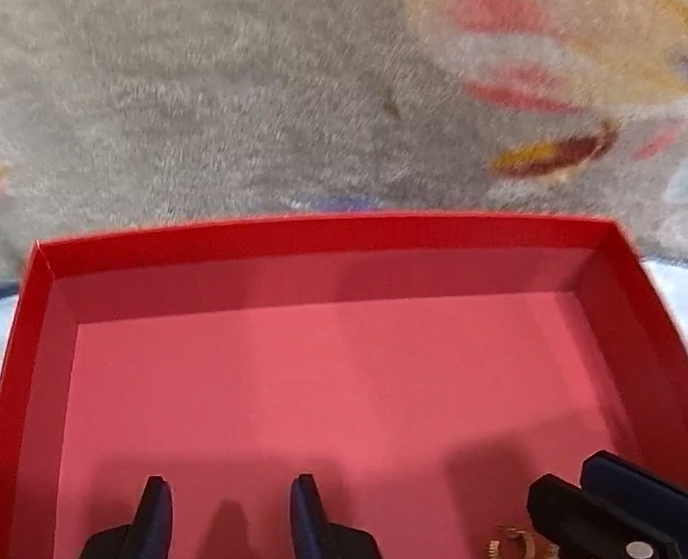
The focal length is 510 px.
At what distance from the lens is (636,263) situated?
0.629 ft

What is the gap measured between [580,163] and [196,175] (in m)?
0.165

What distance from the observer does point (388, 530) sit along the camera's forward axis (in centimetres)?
15.4

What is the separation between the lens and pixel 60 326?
170mm

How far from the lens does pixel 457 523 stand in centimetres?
15.8

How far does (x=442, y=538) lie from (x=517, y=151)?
0.150 meters

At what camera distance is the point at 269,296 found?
0.203m

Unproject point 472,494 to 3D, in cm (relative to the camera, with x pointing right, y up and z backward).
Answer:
(4.9, -7.4, -16.6)

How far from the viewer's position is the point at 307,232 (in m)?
0.182

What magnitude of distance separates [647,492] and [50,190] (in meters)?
0.255

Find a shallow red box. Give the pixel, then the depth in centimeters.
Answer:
(33, 359), 14.2 centimeters

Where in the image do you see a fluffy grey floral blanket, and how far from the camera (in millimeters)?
(229, 32), 162 millimeters

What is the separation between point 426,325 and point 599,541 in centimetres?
12.2

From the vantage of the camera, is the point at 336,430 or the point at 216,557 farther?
the point at 336,430

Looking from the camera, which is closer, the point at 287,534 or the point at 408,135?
the point at 287,534

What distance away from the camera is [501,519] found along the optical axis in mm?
161

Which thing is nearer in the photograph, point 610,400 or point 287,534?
point 287,534

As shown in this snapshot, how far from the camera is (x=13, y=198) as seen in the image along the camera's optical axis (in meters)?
0.197

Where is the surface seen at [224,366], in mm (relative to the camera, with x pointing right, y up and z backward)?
(-45, -33, -187)
